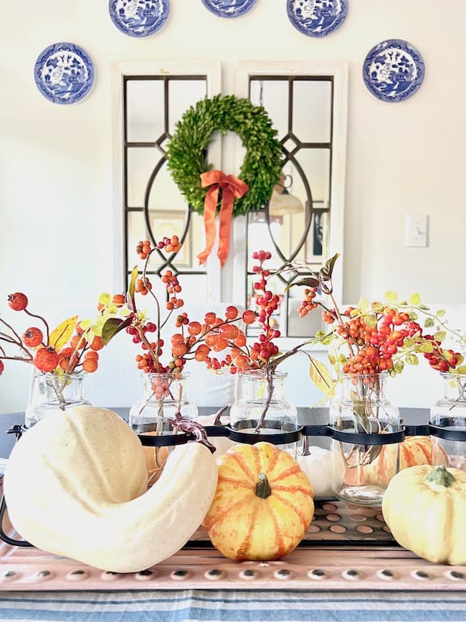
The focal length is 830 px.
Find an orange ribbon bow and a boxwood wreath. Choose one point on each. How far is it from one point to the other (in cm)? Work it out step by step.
Orange ribbon bow: pixel (225, 210), depth ≈ 288.9 cm
Boxwood wreath: pixel (200, 139), depth ≈ 287.5 cm
Gap across the image ≈ 25.9 cm
Depth gap = 288.9 - 287.5 = 1.4 cm
Total distance = √(gap across the image² + depth gap²) = √(25.9² + 1.4²) = 25.9 cm
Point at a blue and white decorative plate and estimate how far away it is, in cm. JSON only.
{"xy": [393, 70], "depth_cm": 292.5}
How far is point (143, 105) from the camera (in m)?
2.950
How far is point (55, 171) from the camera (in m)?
3.008
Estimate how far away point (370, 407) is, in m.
1.303
